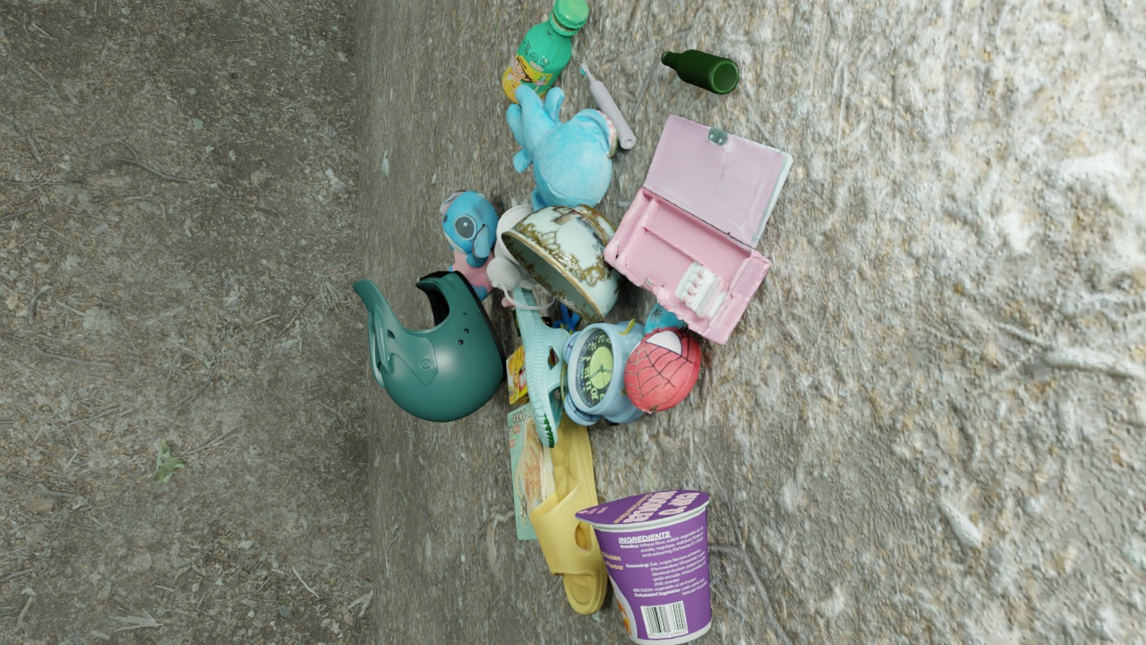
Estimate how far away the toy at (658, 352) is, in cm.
83.3
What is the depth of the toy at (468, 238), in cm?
143.5
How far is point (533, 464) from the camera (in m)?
1.174
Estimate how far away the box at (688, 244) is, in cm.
79.8
